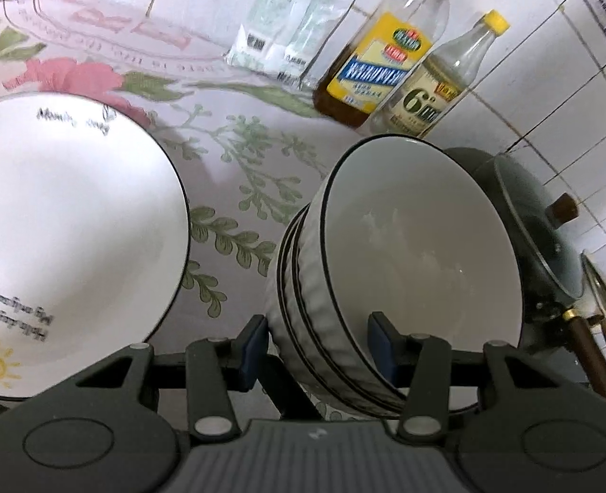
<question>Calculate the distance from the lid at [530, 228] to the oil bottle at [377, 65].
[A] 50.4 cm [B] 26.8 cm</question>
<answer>B</answer>
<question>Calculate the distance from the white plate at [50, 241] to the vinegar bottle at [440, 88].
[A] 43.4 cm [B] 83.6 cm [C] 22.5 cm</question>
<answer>A</answer>
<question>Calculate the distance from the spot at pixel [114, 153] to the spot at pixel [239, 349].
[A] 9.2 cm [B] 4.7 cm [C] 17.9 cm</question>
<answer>C</answer>
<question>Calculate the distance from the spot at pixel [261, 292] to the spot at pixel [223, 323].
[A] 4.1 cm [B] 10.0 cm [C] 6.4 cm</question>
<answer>A</answer>
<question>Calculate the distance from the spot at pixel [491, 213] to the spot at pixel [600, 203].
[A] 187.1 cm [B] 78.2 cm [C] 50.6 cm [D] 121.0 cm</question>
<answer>B</answer>
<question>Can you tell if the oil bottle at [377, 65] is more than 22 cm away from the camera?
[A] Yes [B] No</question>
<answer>A</answer>
